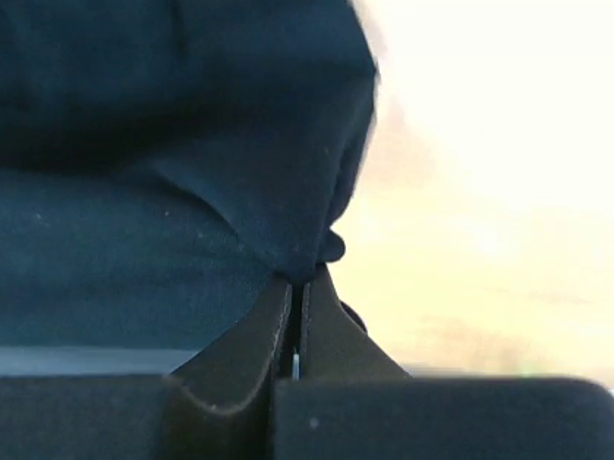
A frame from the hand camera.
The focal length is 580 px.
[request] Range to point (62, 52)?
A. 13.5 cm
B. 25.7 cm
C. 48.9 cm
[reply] B
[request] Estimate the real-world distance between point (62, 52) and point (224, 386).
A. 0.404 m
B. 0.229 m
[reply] B
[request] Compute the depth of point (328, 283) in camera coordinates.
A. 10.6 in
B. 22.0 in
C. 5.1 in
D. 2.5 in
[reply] C
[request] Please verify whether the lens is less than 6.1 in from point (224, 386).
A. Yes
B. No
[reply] A
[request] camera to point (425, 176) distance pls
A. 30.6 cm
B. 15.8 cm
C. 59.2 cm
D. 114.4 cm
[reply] A
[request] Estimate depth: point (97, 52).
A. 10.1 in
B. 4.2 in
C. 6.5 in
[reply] A
